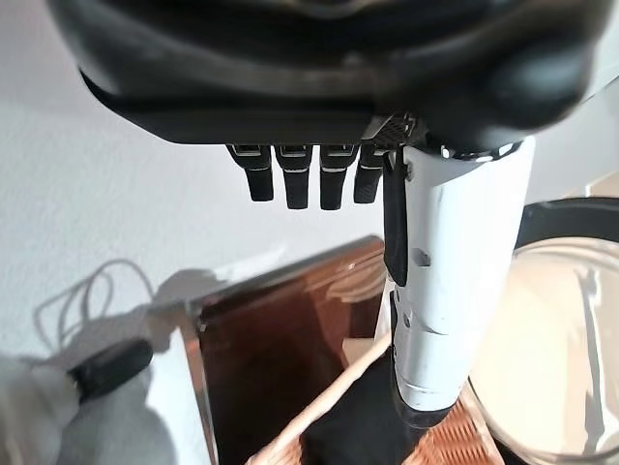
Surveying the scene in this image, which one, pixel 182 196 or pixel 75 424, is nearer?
pixel 75 424

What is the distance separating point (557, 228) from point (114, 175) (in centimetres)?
74.0

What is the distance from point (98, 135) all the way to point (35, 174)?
0.427 ft

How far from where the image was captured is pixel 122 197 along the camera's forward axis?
1.938 ft

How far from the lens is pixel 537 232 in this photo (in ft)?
1.458

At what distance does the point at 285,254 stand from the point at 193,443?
1.257ft

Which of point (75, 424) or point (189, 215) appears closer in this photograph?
point (75, 424)

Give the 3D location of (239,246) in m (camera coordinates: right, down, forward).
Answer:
(-0.169, 0.039, 0.673)

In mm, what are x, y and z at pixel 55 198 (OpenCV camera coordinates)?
(-451, -52, 538)

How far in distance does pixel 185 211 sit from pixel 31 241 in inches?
9.49

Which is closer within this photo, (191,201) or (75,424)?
(75,424)

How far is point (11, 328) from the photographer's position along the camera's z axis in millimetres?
451

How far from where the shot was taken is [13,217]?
1.641 feet

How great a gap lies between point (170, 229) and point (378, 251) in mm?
422

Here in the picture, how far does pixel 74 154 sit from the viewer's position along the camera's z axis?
1.896 ft

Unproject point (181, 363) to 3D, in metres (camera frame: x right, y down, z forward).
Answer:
(-0.237, 0.235, 0.545)

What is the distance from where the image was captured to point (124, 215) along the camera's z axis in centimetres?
58.1

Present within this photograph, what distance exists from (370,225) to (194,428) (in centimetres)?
61.3

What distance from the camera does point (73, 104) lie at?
0.611 m

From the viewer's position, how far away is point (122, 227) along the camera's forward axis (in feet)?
1.875

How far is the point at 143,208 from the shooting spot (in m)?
0.603
